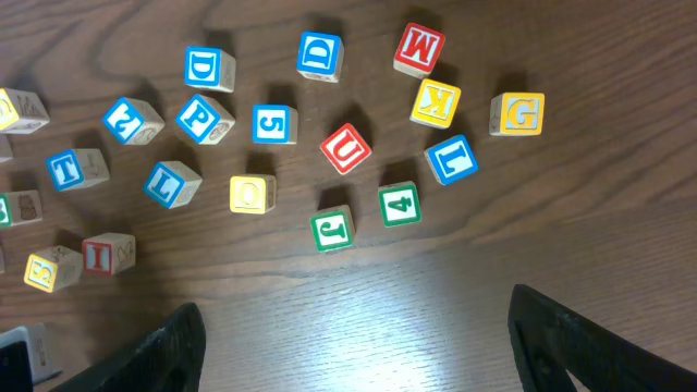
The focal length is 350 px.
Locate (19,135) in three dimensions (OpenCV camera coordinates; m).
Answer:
(-0.320, -0.058, 0.344)

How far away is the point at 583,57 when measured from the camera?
0.918 ft

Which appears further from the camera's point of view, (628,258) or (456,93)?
(628,258)

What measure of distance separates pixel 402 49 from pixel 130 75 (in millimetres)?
249

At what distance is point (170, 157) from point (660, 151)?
42.0cm

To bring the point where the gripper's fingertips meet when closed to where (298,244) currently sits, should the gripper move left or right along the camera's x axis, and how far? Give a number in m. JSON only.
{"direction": "left", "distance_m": 0.042}

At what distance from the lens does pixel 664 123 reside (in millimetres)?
279

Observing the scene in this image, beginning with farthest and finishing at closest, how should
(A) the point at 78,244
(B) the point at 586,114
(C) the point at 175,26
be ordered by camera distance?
(A) the point at 78,244 → (C) the point at 175,26 → (B) the point at 586,114

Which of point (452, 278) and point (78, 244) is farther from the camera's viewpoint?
point (78, 244)

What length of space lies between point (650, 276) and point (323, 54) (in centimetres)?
32.5

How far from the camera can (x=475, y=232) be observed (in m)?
0.305

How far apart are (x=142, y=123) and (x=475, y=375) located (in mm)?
368

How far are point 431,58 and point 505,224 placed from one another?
152mm

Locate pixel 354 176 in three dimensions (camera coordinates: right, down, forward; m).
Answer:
(0.008, -0.015, 0.312)

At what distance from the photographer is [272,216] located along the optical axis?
0.324 m

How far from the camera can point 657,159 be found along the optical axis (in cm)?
28.2

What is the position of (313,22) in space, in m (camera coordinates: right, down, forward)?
(-0.027, -0.147, 0.300)

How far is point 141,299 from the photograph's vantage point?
1.149ft

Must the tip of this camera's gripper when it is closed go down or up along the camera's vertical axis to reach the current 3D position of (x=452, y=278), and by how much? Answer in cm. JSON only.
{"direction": "down", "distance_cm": 4.0}

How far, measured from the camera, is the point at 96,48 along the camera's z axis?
1.066 ft

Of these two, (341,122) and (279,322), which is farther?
(279,322)

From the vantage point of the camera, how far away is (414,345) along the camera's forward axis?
324mm

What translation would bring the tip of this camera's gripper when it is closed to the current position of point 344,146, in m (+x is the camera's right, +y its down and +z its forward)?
(0.000, -0.072, 0.185)

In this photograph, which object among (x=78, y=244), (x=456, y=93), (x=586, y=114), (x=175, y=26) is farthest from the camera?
(x=78, y=244)

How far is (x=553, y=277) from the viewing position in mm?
302

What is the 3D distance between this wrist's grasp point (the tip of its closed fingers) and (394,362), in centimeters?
26.7

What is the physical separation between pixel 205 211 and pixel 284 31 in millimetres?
178
